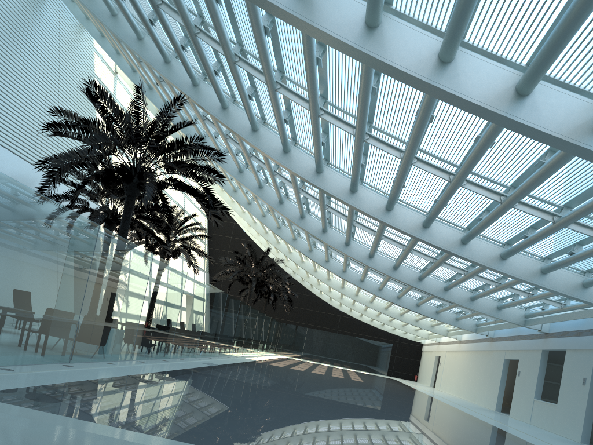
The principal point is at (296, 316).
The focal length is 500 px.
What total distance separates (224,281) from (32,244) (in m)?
36.2

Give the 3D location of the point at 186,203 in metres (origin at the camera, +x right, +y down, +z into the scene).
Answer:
(-8.22, -8.44, 37.80)

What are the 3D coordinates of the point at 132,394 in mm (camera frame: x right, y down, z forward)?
(-2454, 1166, 7574)

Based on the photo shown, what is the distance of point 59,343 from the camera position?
8.91 m

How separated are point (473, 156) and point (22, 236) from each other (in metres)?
6.79

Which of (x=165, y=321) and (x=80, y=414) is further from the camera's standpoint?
(x=165, y=321)

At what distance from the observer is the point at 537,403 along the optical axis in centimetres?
1722

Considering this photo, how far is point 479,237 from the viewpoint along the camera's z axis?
11.9 metres

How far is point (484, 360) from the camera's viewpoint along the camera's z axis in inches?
958

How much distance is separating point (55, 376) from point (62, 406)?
2217 mm

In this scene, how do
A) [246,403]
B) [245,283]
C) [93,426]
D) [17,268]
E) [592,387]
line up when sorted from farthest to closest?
1. [245,283]
2. [592,387]
3. [246,403]
4. [17,268]
5. [93,426]

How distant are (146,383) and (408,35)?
6.75 meters

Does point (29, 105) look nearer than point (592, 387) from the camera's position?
No

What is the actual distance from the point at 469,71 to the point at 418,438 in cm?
583

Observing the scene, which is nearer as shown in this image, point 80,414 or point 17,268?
point 80,414

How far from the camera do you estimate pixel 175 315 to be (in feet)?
48.7

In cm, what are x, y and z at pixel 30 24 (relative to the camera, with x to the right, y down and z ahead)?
(-972, -1065, 1844)

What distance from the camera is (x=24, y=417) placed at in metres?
4.82

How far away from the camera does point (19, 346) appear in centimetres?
781

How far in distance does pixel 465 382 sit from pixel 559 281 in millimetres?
16330

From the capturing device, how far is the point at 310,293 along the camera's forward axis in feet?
141

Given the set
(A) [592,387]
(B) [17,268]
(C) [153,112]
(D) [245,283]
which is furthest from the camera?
(D) [245,283]

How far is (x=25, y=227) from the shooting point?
24.3ft
